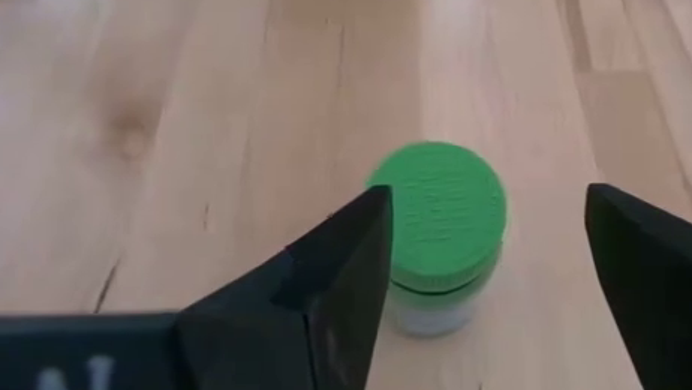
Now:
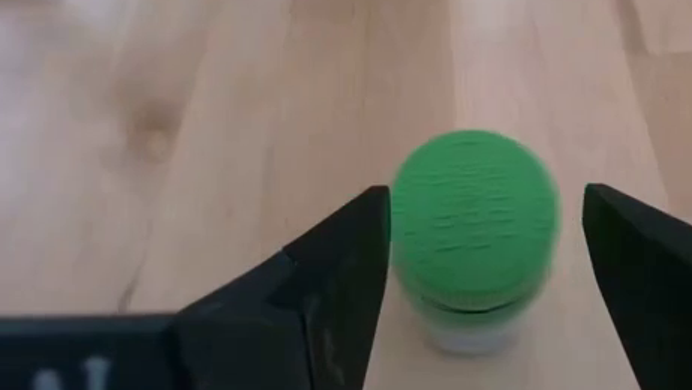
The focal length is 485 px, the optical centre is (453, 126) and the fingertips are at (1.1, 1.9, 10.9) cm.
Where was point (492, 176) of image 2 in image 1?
[453, 181]
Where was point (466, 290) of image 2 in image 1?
[429, 275]
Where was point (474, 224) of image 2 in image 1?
[437, 220]
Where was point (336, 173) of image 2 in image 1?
[310, 176]
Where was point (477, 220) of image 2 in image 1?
[440, 217]
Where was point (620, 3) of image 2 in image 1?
[571, 25]
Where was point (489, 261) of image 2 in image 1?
[449, 250]
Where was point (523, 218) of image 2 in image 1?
[478, 214]
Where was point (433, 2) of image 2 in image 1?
[402, 16]
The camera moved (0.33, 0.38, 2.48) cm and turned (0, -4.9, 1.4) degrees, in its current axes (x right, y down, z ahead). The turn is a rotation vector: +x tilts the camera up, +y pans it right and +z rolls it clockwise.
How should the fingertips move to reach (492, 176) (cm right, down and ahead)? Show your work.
Match in image 1: (453, 181)
Lens distortion: small
With the camera's turn undone = (453, 181) rotated by (0, 4.9, -1.4) degrees = (496, 181)
Disparity in y = 181 - 176 = 5 px, too small to triangulate
Depth ≈ 13.0 cm
Right of the camera = (x - centre x) * depth / focal length = (492 - 453) * 13.0 / 485 = 1.0 cm
Down from the camera = (y - centre y) * depth / focal length = (176 - 126) * 13.0 / 485 = 1.3 cm
Offset = (right, down, depth) - fingertips = (1.0, 1.3, 13.0) - (1.1, 1.9, 10.9) = (-0.1, -0.6, 2.1) cm
Is that point where the fingertips would close? no
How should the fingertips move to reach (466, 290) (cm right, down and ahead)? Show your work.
Match in image 1: (429, 275)
Lens distortion: small
With the camera's turn undone = (429, 275) rotated by (0, 4.9, -1.4) degrees = (474, 275)
Disparity in y = 275 - 290 = -15 px
Pixels from centre = 275 - 126 = 149 px
Depth = (focal length * move down - pixels from centre * move ahead) / disparity = (485 * 0.38 - 149 * 2.48) / (-15) = (184.3 - 369.52) / (-15) = -185.22 / (-15) = 12.3 cm
Right of the camera = (x - centre x) * depth / focal length = (466 - 453) * 12.3 / 485 = 0.3 cm
Down from the camera = (y - centre y) * depth / focal length = (290 - 126) * 12.3 / 485 = 4.2 cm
Offset = (right, down, depth) - fingertips = (0.3, 4.2, 12.3) - (1.1, 1.9, 10.9) = (-0.8, 2.3, 1.4) cm
Is that point where the fingertips would close? no
